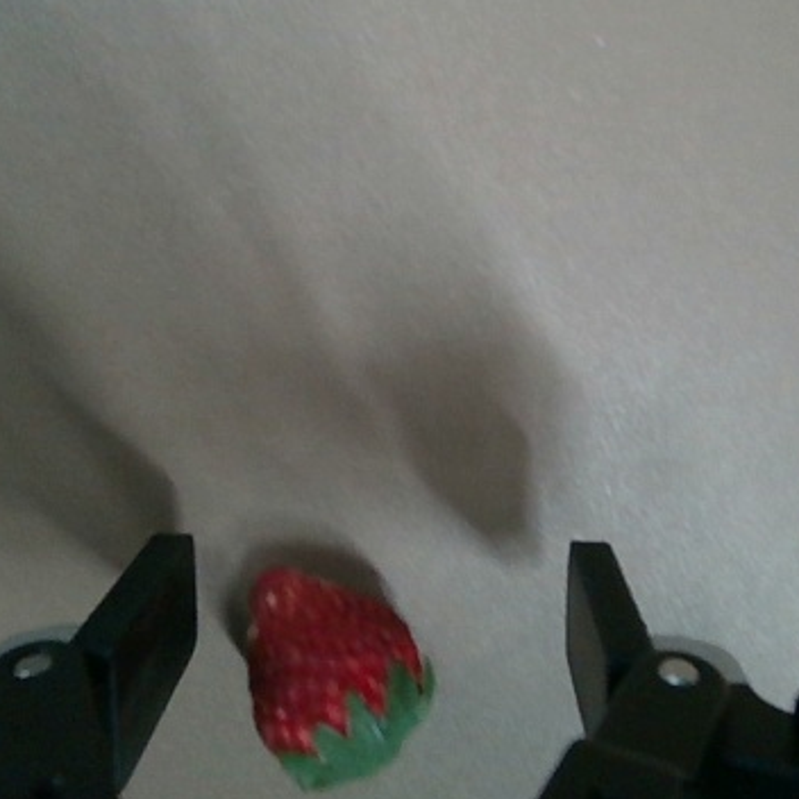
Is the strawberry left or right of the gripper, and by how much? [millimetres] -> Around 5 mm to the left.
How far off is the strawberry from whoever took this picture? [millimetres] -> That's 145 mm.
